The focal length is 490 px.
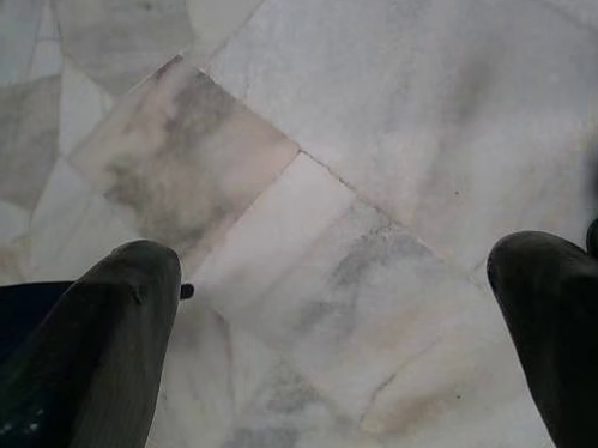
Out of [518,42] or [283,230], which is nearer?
[518,42]

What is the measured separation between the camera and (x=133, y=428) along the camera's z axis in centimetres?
7.4

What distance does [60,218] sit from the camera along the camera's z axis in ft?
3.108

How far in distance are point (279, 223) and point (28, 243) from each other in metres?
0.594

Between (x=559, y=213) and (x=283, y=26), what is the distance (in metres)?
0.455

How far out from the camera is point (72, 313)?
0.219 ft

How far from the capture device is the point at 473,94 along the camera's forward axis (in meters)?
0.604

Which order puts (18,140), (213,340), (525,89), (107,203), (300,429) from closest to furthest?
(525,89)
(300,429)
(213,340)
(107,203)
(18,140)

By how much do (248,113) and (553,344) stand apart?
0.700m

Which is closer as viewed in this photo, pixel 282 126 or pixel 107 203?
pixel 282 126

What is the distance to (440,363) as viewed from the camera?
0.632m

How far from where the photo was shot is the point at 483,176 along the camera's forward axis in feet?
1.972

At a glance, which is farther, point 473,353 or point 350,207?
point 350,207

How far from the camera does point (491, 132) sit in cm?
59.6

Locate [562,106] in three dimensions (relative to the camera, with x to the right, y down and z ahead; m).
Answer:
(0.310, -0.139, 0.564)

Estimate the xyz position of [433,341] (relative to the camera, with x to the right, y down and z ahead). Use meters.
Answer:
(0.177, 0.156, 0.634)

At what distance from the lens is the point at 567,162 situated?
56.2 centimetres

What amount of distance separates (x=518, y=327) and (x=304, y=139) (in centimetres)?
62.9

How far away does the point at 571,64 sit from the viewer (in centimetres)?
56.0

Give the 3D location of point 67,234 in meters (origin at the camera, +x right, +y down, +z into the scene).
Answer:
(-0.448, 0.020, 0.941)

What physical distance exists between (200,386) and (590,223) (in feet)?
2.052

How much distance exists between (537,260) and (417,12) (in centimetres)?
62.4

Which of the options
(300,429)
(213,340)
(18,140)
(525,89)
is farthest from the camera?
(18,140)
